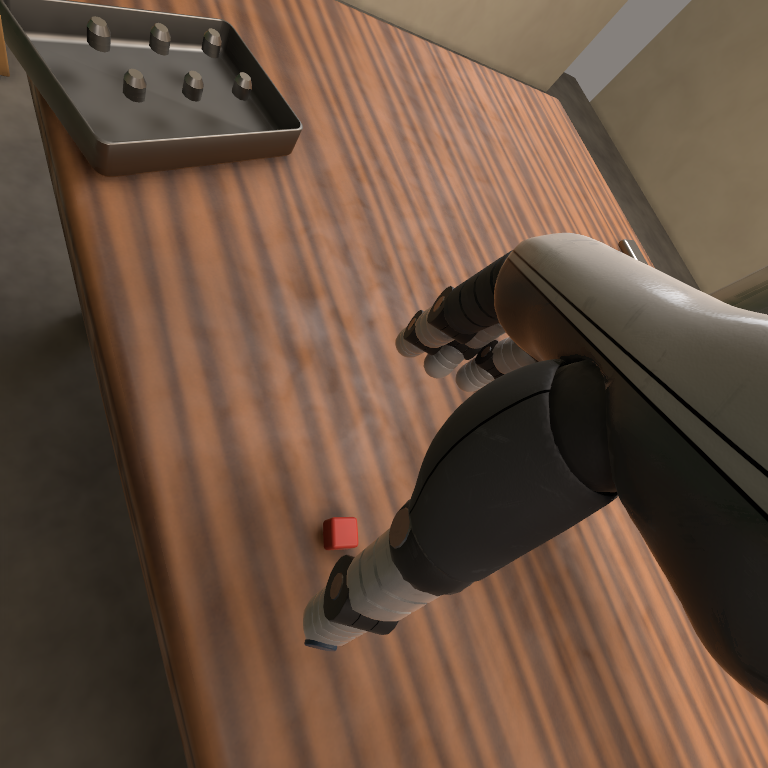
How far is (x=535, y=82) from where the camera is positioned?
3.386 metres

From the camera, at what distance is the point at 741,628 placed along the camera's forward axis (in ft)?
0.220

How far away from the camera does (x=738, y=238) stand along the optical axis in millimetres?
3388

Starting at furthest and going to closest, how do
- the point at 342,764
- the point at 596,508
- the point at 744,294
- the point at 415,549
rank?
the point at 744,294 → the point at 342,764 → the point at 415,549 → the point at 596,508

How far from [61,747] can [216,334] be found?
2.960 ft

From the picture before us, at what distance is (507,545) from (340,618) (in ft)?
0.261

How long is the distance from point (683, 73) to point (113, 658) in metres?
4.969

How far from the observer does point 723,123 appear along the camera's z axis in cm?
334.9

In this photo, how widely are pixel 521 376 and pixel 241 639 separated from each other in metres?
0.263

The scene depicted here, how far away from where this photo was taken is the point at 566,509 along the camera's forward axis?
4.00 inches

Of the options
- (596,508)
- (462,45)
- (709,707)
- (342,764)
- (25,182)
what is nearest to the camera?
(596,508)

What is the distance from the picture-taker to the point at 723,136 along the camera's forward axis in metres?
3.361

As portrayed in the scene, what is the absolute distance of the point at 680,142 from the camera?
3579mm

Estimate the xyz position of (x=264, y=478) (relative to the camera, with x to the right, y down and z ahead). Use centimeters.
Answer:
(-8.8, 6.9, 32.0)

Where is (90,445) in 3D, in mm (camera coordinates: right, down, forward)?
(-644, 135, 956)

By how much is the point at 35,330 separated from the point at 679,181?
14.665 ft

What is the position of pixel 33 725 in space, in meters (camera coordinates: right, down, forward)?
(-0.607, 0.591, 0.754)

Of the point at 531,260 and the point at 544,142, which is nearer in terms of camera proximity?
the point at 531,260

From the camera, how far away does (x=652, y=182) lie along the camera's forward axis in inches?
148.75

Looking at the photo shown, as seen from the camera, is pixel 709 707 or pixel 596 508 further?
pixel 709 707

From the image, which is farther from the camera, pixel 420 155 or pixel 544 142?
pixel 544 142

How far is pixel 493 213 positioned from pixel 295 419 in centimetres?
47.6

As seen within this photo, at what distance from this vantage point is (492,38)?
2.881 meters
